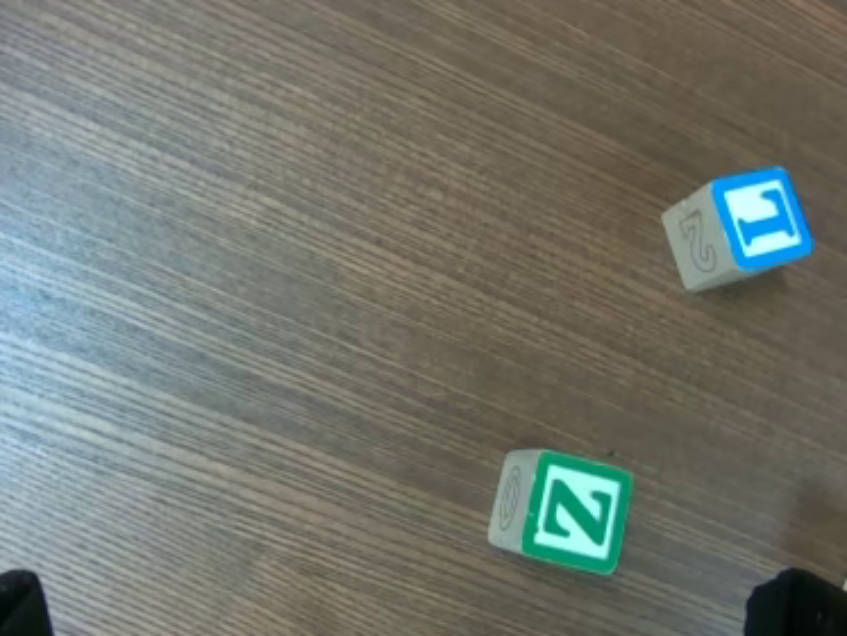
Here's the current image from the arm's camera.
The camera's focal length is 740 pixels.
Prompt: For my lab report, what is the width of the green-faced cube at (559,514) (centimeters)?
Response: Around 3.8 cm

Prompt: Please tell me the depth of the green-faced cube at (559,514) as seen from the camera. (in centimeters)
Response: Around 20.8 cm

